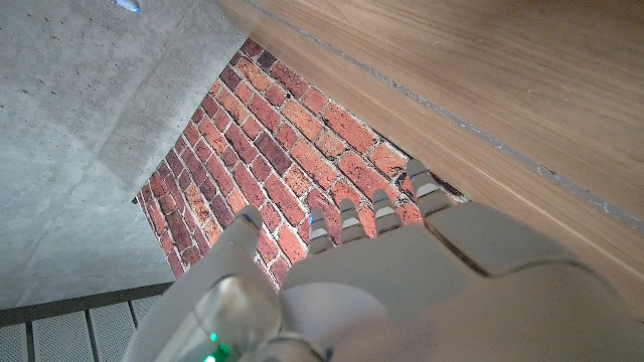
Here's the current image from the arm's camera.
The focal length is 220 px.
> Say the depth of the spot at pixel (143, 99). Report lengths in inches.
34.2 in
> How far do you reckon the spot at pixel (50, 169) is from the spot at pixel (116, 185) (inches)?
7.9 in
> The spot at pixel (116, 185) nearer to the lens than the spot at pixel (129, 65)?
nope
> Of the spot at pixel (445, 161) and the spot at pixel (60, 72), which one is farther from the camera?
the spot at pixel (60, 72)
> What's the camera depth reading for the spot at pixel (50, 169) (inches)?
32.2 in
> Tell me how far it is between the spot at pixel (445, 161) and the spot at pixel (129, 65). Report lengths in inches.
40.5 in
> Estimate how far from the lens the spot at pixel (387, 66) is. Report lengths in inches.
11.6 in
